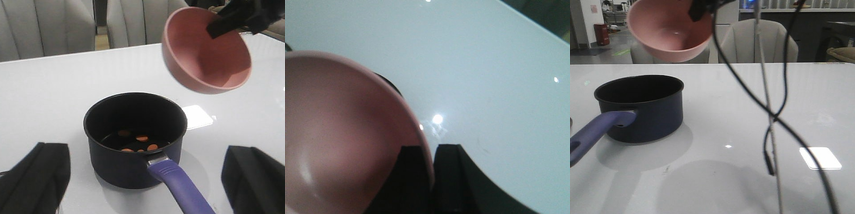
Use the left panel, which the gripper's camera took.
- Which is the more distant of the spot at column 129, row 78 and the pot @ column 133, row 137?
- The spot at column 129, row 78 is further.
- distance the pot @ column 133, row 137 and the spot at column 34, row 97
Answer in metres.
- ~0.292 m
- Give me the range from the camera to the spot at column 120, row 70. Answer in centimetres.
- Estimated at 78.6 cm.
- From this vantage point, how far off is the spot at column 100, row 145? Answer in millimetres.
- The depth is 378 mm.
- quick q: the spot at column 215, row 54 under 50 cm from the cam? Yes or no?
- Yes
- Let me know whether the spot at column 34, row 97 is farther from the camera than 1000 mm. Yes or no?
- No
